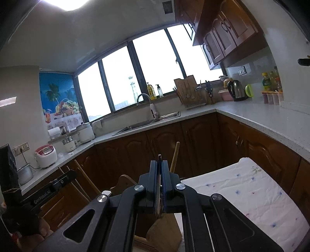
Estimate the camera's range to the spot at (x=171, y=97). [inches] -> 55.8in
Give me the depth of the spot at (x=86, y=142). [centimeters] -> 142.6cm
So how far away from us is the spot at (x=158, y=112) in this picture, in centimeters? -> 144.3cm
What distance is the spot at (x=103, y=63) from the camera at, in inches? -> 61.7in
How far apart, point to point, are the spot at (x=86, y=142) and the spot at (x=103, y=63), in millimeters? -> 1290mm
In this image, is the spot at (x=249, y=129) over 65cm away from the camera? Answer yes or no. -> no
